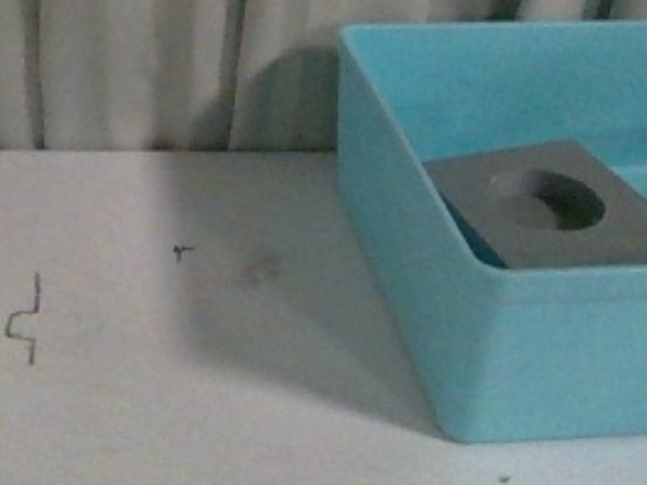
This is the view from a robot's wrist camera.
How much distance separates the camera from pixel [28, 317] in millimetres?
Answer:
Approx. 488 mm.
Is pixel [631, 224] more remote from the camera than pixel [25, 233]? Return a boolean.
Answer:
False
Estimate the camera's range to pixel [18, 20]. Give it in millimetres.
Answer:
Approx. 552 mm.
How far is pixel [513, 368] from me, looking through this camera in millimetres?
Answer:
Approx. 433 mm.
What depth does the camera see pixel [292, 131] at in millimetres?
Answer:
Approx. 635 mm.
